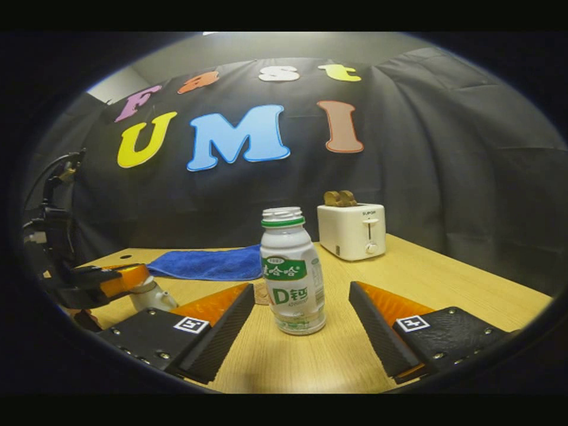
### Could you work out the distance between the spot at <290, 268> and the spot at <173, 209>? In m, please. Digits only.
0.596

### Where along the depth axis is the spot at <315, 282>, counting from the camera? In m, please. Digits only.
0.157

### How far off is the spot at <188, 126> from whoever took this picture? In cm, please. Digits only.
50.0

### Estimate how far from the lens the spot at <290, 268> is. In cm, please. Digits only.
14.7

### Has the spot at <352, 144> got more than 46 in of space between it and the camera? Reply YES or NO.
NO.

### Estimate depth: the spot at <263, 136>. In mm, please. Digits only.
523

